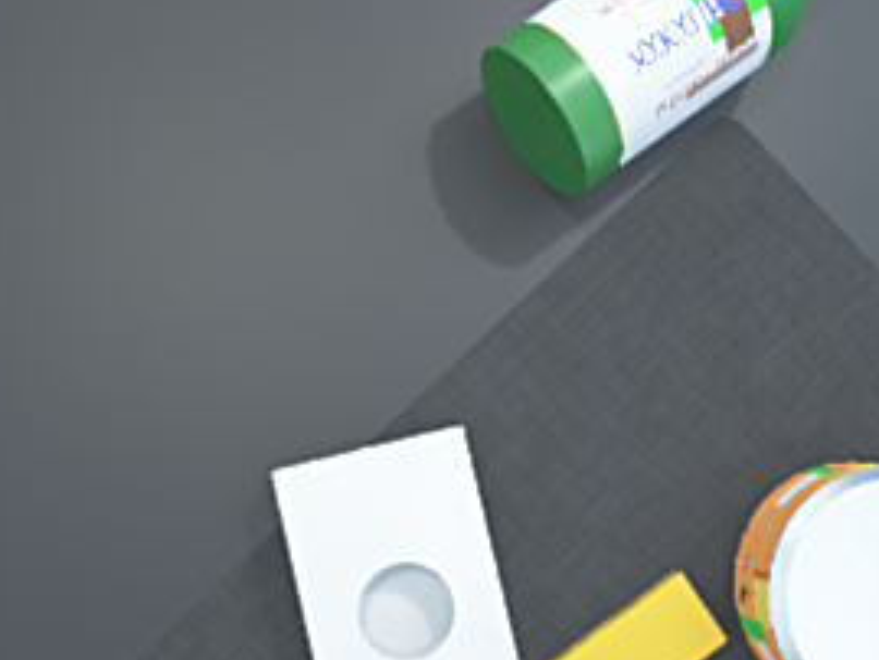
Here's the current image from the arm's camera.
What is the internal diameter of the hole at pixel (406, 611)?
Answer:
3.1 centimetres
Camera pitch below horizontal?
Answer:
81°
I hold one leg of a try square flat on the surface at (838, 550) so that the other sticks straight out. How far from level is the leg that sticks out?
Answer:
90°
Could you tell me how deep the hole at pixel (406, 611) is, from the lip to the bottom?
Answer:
1.6 centimetres
